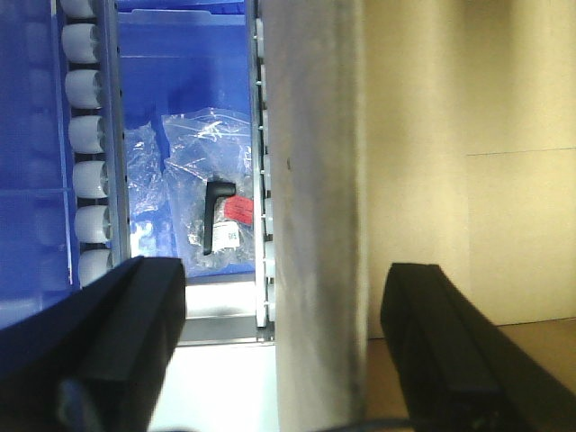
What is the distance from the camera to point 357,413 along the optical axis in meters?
0.082

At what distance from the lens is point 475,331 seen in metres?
0.090

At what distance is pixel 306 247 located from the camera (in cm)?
9.5

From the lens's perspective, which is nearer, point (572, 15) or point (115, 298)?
point (115, 298)

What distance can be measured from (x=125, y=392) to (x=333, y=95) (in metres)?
0.061

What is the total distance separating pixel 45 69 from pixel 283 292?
0.938ft

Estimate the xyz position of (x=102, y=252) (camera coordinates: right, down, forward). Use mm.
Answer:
(-143, 46, 363)

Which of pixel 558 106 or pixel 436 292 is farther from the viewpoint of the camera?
pixel 558 106

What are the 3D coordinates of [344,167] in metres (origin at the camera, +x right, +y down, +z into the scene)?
(0.011, -0.005, 0.072)

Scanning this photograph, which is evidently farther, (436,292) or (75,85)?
(75,85)

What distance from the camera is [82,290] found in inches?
3.76

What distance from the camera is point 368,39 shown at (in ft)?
1.033

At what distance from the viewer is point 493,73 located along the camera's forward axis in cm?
32.3

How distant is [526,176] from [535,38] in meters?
0.101

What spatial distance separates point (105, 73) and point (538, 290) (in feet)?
1.222

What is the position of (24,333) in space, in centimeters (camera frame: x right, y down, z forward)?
(-4.3, 2.4, 7.7)

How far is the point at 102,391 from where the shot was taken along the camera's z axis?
0.246ft

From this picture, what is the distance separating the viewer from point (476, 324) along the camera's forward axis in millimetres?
93

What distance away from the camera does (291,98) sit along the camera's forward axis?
0.361 ft

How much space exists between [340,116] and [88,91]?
13.16 inches

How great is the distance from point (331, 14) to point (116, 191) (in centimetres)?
31.7
